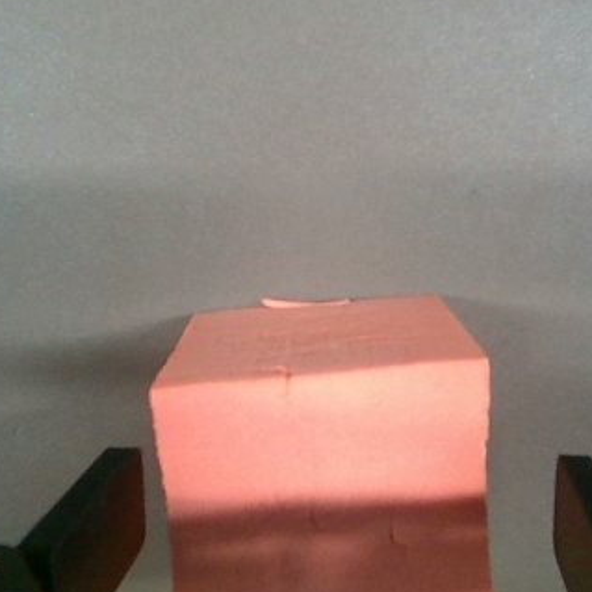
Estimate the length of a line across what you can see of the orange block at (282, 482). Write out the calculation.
Real size ~ 5.7 cm
Endpoints: (162, 485), (486, 478)
Size in the image = sqrt((486 - 162)**2 + (485 - 478)**2) = 324 px
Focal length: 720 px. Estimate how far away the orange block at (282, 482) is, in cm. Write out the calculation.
Depth = focal length * real size / size in the image = 720 * 5.7 / 324 = 12.7 cm
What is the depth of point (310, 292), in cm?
18.1
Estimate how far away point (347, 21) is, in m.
0.17
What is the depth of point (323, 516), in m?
0.13
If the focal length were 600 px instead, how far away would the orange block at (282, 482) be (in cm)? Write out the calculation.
Depth = focal length * real size / size in the image = 600 * 5.7 / 324 = 10.6 cm
